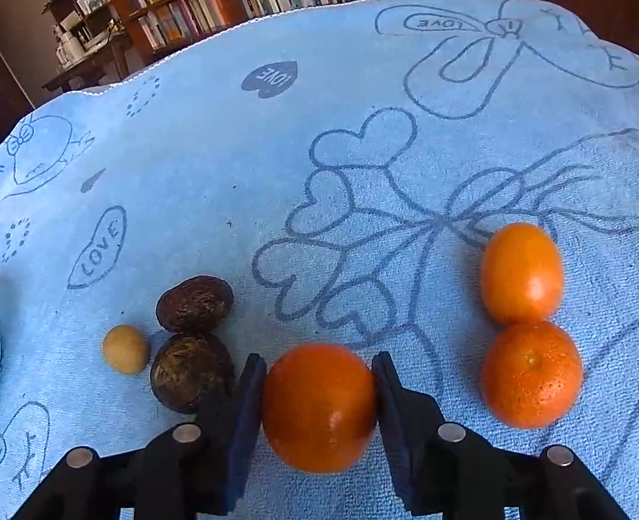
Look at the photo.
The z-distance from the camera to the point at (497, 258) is 5.3 in.
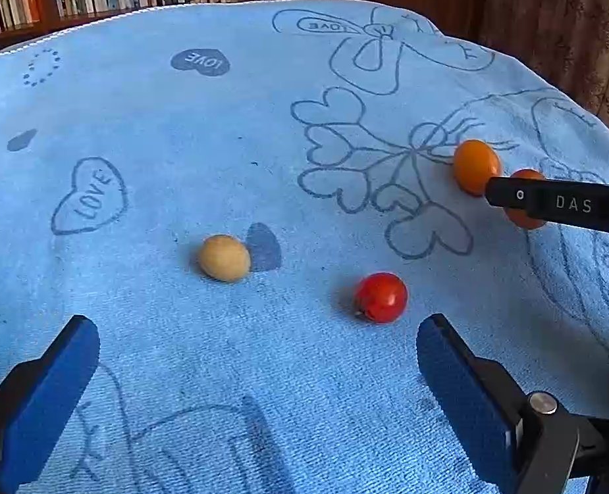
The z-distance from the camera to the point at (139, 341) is 7.5 in.
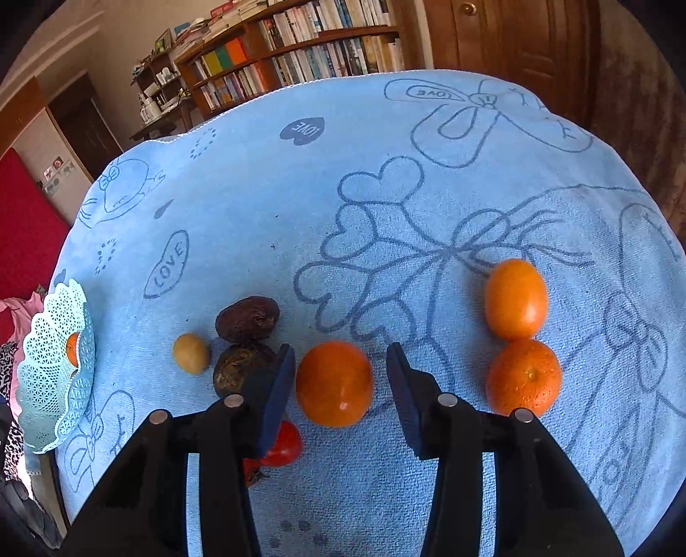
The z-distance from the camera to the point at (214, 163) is 12.4 in.
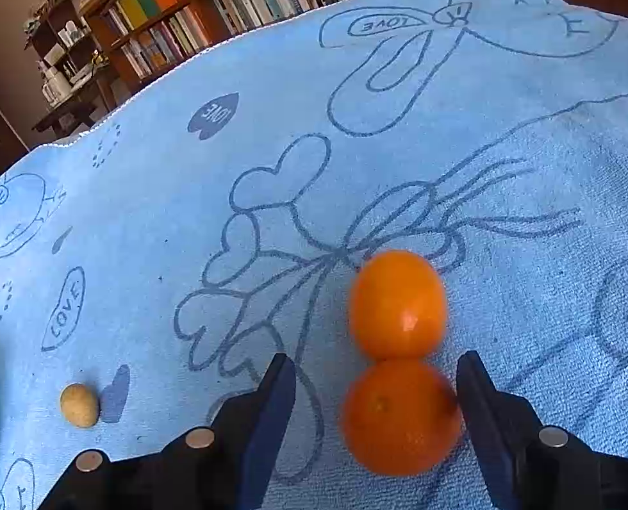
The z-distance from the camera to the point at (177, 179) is 12.7 in.
